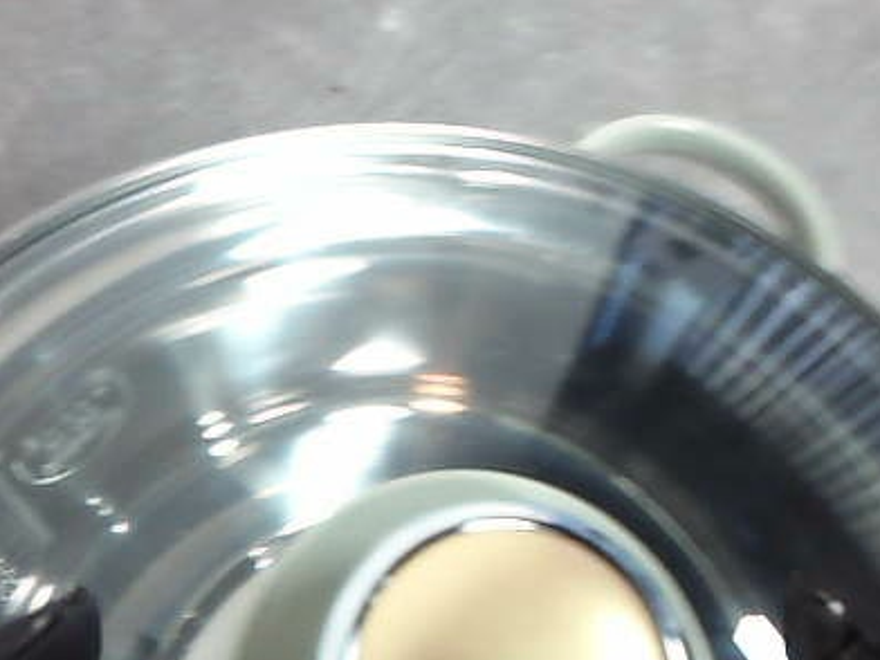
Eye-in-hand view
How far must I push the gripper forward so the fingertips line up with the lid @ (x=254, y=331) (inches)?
3.6 in

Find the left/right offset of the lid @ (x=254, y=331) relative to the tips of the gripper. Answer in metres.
0.039 m left

